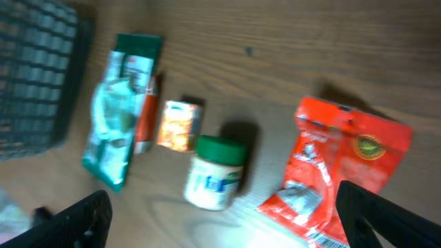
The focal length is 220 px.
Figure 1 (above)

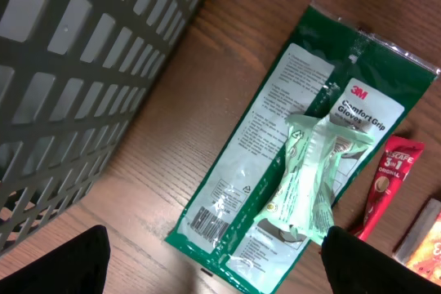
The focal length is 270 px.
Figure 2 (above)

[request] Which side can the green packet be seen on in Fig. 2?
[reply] right
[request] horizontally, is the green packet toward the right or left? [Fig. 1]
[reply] left
